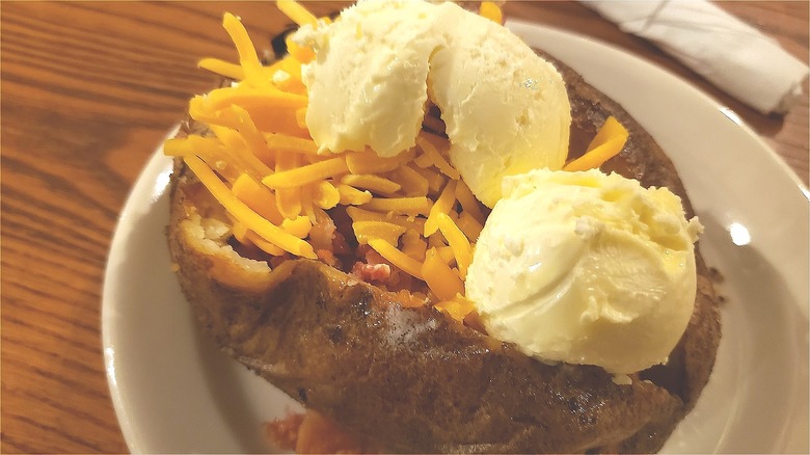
Can you tell how far the crispy potato skin at (442, 354) is from the camera (inches)? -> about 7.3 inches
What's the as-the-crow-flies distance from the orange shredded cheese at (247, 213) to the ball of butter at (587, 269) (inches)? -> about 3.1 inches
Do you know how wide the ball of butter at (587, 269) is (inches)? -> about 1.8 inches
Range to the ball of butter at (587, 269) (inches)? -> about 6.7 inches
Judging by the image, how wide do you think the crispy potato skin at (442, 354) is (inches)? -> about 3.5 inches
Check the length of the orange shredded cheese at (247, 213). (Unit: inches) -> about 1.5 inches
